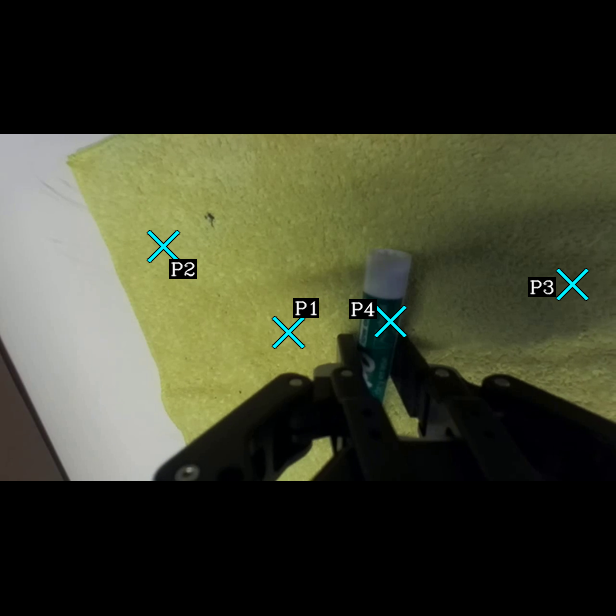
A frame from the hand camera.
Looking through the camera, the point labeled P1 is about 194 mm away.
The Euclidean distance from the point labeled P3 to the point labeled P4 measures 74 mm.
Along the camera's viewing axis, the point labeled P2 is 203 mm out.
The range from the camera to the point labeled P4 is 154 mm.
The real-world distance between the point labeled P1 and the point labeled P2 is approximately 88 mm.
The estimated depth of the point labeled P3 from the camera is 144 mm.
